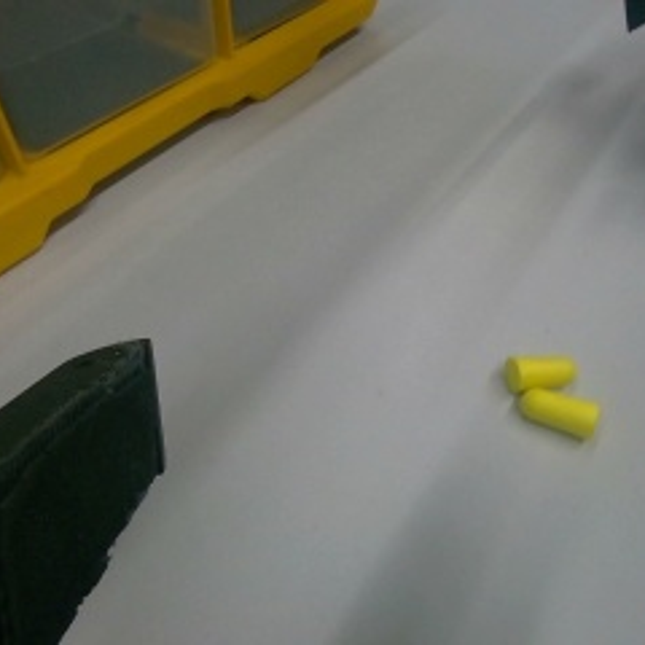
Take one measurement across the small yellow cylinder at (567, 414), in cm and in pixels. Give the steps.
Physical span ≈ 2.6 cm
Endpoints: (519, 402), (597, 422)
Span in pixels = √((597 - 519)² + (422 - 402)²) = 81 px
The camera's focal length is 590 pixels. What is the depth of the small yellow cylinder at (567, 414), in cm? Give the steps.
Depth = focal length × physical span / span in pixels = 590 × 2.6 / 81 = 18.9 cm
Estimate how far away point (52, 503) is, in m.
0.06
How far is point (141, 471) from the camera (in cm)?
8.1
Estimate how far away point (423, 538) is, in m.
0.17
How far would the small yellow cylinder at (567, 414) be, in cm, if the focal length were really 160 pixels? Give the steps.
Depth = focal length × physical span / span in pixels = 160 × 2.6 / 81 = 5.1 cm
